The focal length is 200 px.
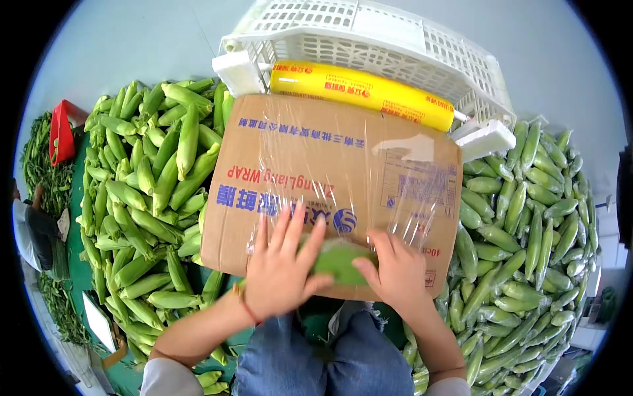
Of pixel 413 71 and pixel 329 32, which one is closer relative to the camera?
pixel 329 32

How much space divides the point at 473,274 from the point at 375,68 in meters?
0.67

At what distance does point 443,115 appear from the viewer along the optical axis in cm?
37.3

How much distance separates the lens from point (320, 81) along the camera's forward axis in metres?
0.37

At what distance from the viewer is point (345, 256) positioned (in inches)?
11.30

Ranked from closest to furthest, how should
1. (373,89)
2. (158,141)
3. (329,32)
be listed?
1. (329,32)
2. (373,89)
3. (158,141)

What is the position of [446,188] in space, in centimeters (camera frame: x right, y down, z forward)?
(24.8, -1.9, 35.7)

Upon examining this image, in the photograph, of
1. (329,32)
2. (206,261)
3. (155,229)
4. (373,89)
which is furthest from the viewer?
(155,229)

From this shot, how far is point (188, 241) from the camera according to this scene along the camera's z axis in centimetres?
52.6

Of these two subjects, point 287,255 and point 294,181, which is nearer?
point 287,255

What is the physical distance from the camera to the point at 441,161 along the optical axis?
36.0cm

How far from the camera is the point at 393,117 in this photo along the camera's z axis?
1.217 feet

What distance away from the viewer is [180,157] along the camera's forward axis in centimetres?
43.9

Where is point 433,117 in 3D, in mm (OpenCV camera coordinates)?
(244, -179, 378)

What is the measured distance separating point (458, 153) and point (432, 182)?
10.6 cm

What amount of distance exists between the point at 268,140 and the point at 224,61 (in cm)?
16.6

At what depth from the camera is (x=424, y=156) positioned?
1.177 feet

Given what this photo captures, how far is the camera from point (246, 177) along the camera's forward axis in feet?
1.08

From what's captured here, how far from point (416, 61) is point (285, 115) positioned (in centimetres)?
30.8

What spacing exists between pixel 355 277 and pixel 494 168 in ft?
2.07

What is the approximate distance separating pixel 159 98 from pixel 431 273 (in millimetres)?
936

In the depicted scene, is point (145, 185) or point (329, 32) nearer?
point (329, 32)

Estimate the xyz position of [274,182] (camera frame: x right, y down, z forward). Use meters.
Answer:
(-0.081, -0.026, 0.332)
